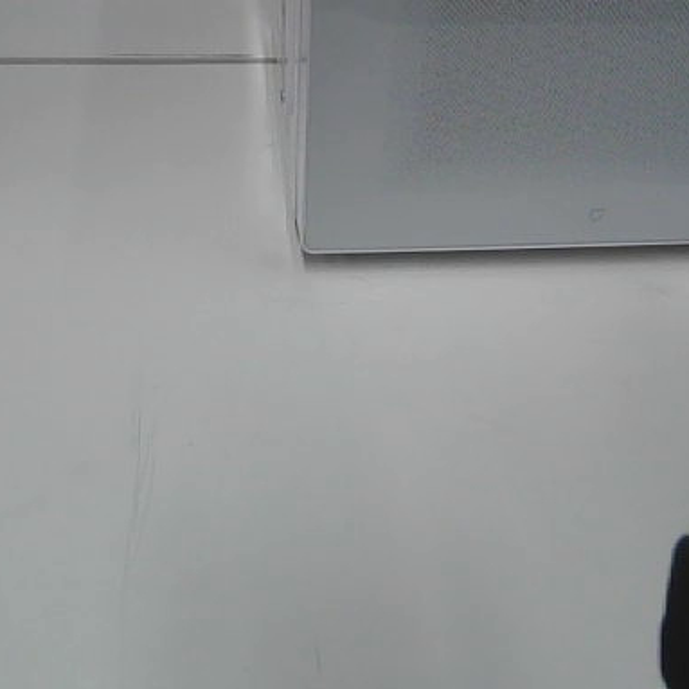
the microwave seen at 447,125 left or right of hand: Right
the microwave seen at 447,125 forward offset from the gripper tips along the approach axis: 0.391 m
